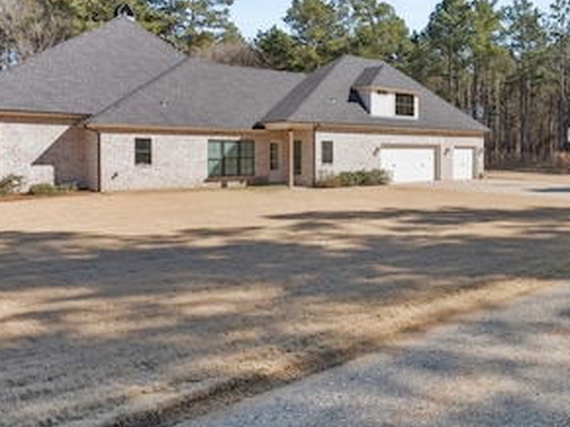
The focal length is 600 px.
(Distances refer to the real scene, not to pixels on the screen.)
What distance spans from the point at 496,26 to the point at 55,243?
37.6 meters

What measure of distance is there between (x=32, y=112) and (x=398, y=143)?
1403cm

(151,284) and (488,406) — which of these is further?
(151,284)

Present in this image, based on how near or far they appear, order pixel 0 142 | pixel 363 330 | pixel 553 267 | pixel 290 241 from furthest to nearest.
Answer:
pixel 0 142
pixel 290 241
pixel 553 267
pixel 363 330

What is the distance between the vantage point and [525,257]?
8.63 meters

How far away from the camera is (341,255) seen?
943 cm

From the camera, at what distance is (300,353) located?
503cm

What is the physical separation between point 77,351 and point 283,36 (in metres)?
39.2

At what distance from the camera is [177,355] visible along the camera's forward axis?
203 inches

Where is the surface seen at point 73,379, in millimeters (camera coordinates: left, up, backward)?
(1440, -1159, -4816)

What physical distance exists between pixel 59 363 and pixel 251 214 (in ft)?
33.7

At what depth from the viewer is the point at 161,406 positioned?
423 centimetres

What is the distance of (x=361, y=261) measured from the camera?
888 cm

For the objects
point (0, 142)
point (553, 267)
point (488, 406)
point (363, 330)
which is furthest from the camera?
point (0, 142)

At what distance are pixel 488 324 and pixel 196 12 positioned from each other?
40059 millimetres

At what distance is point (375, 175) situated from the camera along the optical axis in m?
25.1

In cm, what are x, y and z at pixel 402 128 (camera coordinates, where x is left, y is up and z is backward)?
(-527, 380, -2631)

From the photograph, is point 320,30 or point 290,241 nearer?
point 290,241

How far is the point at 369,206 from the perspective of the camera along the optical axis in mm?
16728

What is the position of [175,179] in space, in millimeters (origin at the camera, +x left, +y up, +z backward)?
(3904, 1348, -24037)

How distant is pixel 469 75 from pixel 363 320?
43.8 meters

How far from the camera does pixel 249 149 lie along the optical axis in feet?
84.5

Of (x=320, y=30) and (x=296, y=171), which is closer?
(x=296, y=171)
